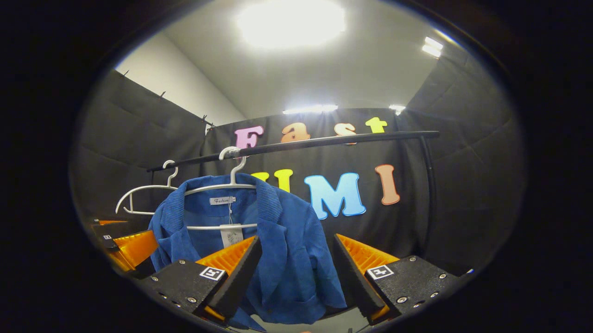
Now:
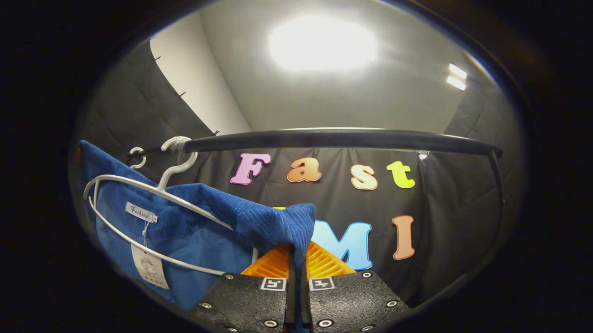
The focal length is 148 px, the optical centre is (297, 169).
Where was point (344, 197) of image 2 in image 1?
[332, 152]
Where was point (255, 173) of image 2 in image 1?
[252, 145]
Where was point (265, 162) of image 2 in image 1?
[259, 133]
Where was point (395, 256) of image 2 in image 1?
[383, 201]
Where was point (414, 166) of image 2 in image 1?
[390, 121]
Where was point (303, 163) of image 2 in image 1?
[292, 129]
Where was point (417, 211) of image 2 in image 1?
[396, 160]
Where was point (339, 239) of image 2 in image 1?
[335, 189]
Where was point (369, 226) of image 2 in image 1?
[356, 175]
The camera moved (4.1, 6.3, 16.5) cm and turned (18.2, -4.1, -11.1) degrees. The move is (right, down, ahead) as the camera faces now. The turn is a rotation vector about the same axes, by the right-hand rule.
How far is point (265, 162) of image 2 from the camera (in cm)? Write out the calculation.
Same point in image 1: (259, 133)
Lens distortion: too large to triangulate
Depth by eye ≈ 108.2 cm
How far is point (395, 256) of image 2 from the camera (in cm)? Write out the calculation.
Same point in image 1: (383, 201)
Lens distortion: too large to triangulate
Depth by eye ≈ 48.1 cm
